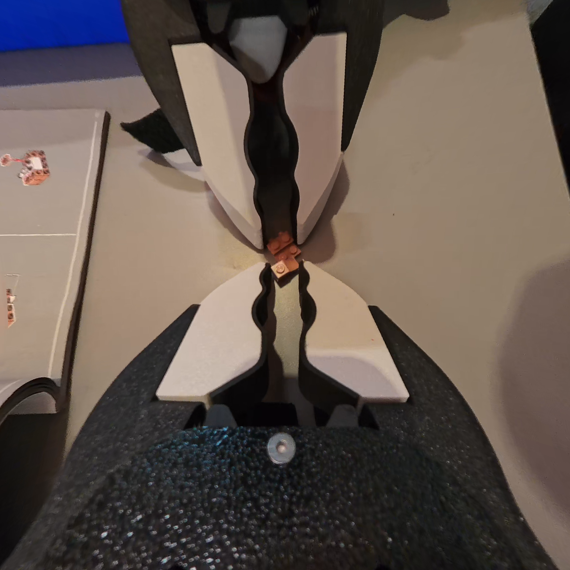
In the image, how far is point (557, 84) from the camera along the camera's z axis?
0.179 m

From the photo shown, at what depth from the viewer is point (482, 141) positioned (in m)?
0.172

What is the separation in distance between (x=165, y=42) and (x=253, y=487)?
0.459 ft

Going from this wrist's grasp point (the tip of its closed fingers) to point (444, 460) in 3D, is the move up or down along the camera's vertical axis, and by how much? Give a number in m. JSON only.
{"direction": "down", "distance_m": 0.048}

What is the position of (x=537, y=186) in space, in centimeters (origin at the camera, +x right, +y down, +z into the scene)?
(17.5, -6.8, 16.6)

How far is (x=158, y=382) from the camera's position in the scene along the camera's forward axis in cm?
6.6

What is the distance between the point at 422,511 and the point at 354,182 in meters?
0.167

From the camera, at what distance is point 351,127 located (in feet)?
0.364

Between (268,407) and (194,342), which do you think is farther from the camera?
(268,407)

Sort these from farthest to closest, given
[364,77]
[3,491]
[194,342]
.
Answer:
[3,491] > [364,77] > [194,342]

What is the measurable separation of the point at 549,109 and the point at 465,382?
0.719 ft

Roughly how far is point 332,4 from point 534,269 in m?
0.183

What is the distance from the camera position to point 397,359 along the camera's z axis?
0.072 metres

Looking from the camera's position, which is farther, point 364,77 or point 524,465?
point 524,465

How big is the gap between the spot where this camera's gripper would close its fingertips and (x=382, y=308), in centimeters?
6.6

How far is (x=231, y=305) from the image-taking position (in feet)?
0.307

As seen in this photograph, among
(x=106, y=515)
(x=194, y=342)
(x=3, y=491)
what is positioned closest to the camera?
(x=106, y=515)

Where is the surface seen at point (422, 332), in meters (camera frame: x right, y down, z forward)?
(0.083, 0.029, 0.145)

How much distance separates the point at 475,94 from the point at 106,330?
30.5 cm

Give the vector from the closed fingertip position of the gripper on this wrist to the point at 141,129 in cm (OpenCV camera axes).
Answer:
(-9.0, -8.7, 0.8)

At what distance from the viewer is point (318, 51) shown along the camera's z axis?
9.5cm

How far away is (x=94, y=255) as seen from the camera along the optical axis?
0.151 metres

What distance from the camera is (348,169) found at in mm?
167

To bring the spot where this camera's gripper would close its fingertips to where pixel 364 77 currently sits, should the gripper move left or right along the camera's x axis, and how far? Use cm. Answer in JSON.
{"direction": "right", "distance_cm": 3.5}

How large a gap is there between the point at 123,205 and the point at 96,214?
0.058ft

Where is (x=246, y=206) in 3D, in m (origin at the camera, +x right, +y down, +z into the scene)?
(-0.020, -0.041, 0.125)

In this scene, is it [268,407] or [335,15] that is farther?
[268,407]
